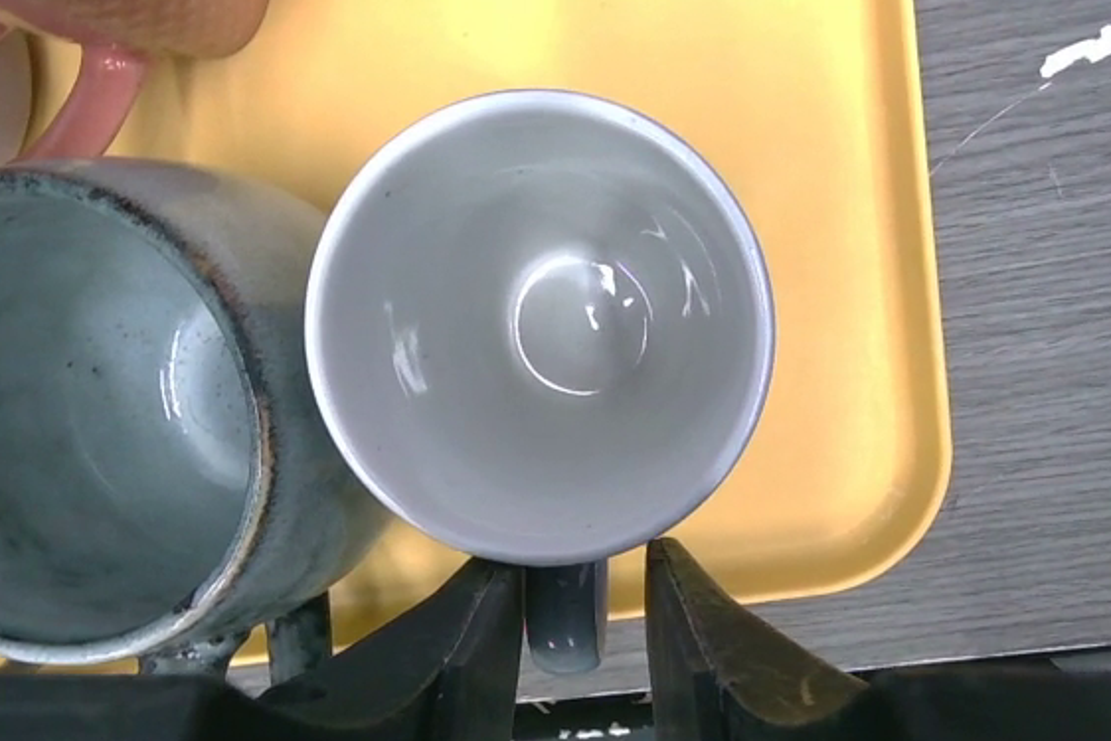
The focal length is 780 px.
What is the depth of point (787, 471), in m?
0.20
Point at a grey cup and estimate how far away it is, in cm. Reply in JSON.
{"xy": [169, 500], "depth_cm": 18.9}
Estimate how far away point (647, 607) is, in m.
0.13
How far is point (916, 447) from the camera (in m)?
0.19
